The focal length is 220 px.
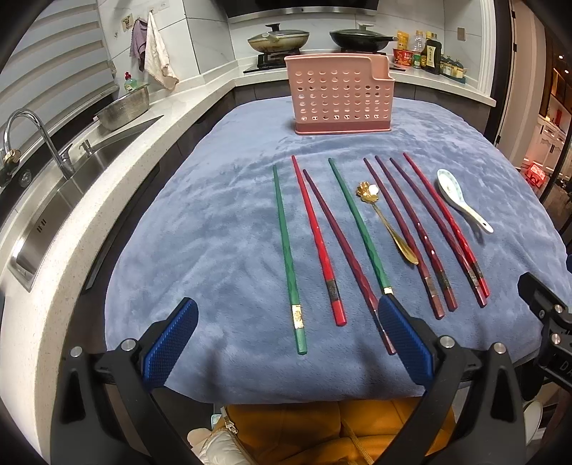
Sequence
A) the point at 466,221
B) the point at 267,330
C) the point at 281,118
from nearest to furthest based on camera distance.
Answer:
the point at 267,330 → the point at 466,221 → the point at 281,118

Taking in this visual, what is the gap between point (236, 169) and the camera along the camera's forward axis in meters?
0.311

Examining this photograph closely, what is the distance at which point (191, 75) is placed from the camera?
0.718m

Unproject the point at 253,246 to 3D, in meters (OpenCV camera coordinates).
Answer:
(-0.032, 0.014, 0.218)

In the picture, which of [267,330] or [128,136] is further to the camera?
[128,136]

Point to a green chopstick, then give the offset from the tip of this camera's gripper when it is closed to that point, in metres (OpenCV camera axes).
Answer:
(288,258), offset (0.002, -0.011, 0.071)

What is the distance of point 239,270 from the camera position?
0.203m

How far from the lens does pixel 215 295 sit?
0.618ft

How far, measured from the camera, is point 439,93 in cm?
67.1

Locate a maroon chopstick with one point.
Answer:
(345,248)

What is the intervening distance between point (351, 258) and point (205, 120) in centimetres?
60.2

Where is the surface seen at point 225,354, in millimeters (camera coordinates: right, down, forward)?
(-48, 97, 151)

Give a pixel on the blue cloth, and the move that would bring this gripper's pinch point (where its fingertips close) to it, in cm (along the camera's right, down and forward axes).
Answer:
[200,250], offset (-9.1, -1.5, 9.3)

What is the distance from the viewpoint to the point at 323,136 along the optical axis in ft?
1.174

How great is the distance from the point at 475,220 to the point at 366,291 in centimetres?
16.0

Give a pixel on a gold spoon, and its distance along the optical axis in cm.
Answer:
(388, 225), 21.1 cm

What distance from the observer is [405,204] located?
0.740 feet

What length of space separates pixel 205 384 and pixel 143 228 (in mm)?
221

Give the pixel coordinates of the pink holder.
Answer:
(341, 95)

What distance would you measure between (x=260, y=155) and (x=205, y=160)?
0.356 ft

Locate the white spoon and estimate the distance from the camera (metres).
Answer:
(461, 200), 0.212 metres

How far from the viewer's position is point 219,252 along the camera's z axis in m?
0.219

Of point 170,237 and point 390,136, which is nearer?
point 170,237
